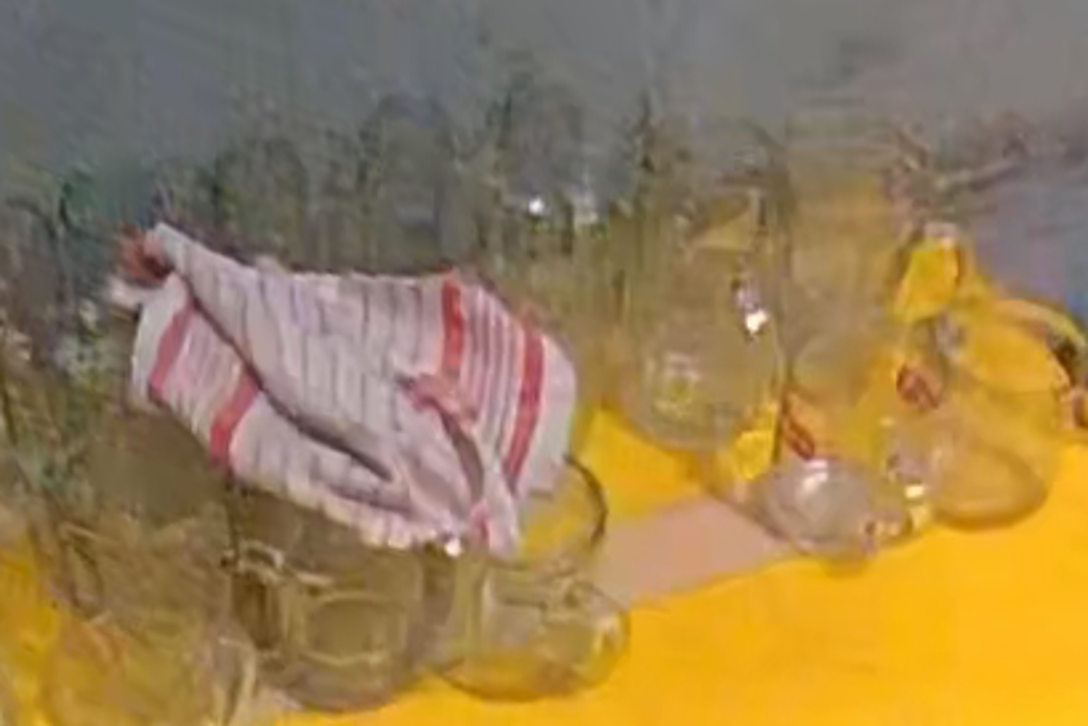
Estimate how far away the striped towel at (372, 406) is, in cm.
73.0
